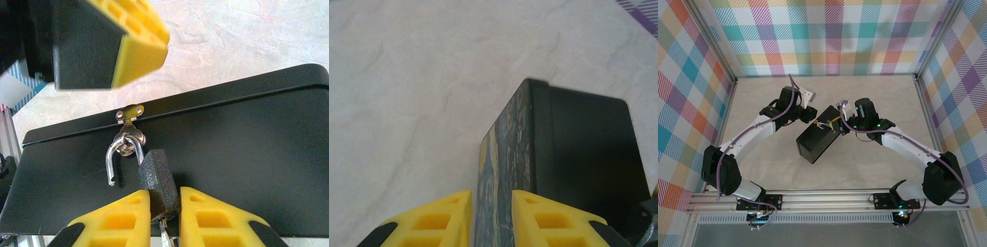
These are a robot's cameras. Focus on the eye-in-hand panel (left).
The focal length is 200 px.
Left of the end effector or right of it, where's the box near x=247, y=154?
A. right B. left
A.
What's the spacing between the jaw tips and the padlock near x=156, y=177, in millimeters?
16 millimeters
